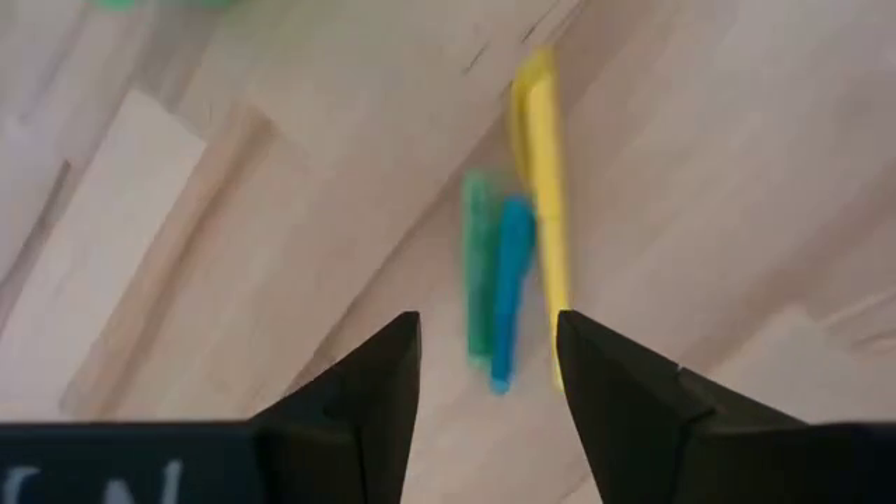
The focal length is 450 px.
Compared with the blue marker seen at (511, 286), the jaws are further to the left in the image.
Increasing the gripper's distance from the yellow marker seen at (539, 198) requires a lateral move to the left.
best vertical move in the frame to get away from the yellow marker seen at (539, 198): down
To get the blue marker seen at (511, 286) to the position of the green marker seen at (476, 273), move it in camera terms 1.4 centimeters left, 0.5 centimeters up and 0.6 centimeters forward.
